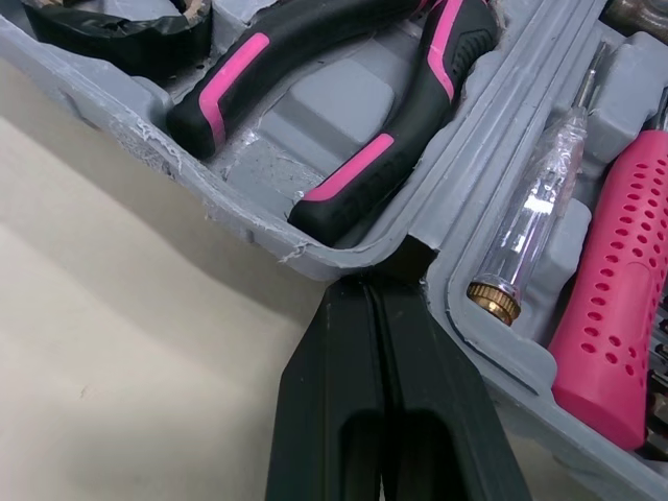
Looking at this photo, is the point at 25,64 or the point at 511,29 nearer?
the point at 25,64

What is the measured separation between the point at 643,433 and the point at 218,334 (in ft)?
0.29

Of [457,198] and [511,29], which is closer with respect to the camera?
[457,198]

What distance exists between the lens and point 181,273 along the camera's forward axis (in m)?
0.10

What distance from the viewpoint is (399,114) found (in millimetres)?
101

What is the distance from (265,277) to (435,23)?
0.09 metres

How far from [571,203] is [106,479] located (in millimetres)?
123

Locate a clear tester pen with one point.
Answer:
(544, 210)

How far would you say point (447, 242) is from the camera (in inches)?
3.40

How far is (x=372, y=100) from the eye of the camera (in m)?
0.11

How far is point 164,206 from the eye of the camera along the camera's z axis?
100 millimetres

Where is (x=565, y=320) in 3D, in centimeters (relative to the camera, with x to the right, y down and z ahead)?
(5.4, 1.7, 9.5)

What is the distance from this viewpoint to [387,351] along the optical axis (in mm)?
64

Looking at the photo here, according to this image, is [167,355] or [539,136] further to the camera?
[539,136]

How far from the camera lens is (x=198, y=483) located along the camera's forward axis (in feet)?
0.27

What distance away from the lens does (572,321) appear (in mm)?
94

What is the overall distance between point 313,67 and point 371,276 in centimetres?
6.4

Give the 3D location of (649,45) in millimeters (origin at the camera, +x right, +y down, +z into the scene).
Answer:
(112, -72, 145)
